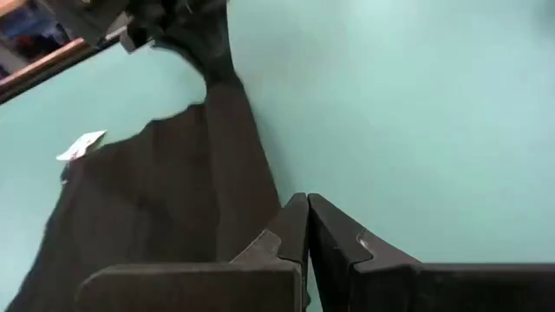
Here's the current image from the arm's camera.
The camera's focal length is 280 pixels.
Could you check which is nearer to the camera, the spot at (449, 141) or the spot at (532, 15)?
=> The spot at (449, 141)
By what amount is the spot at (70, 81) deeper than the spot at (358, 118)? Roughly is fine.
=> 26 cm
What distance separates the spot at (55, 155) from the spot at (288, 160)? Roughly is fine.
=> 34 cm
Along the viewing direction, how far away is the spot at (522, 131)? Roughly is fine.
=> 21 cm
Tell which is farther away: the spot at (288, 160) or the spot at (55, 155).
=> The spot at (55, 155)
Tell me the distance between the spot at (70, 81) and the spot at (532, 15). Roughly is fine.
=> 68 cm
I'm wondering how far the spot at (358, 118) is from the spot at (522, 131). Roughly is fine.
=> 12 cm
